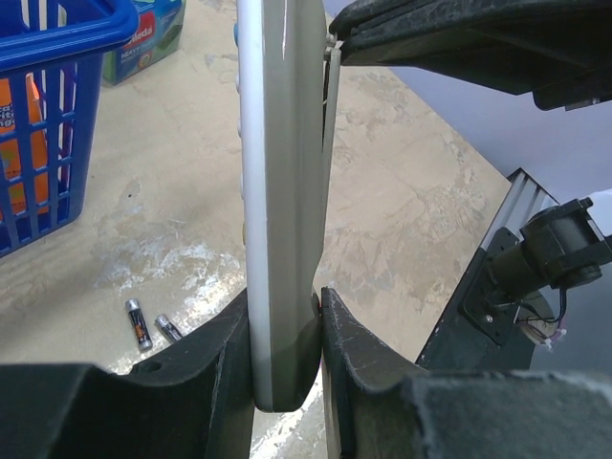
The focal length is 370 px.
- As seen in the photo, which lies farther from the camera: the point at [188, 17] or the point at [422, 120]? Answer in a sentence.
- Of the point at [188, 17] and the point at [422, 120], the more remote from the camera is the point at [422, 120].
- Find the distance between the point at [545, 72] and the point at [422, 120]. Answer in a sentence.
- A straight line from the point at [545, 72] to the point at [422, 120] would be 56.5 cm long.
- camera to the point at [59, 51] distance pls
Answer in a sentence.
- Measured from the camera, the point at [59, 51] is 15.8 cm away.
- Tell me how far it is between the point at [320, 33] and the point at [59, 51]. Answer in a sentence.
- Going straight from the point at [320, 33] to the point at [59, 51] covers 13.1 cm.
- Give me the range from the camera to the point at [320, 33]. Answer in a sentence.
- The distance from the camera to the point at [320, 33] comes out to 9.4 cm.
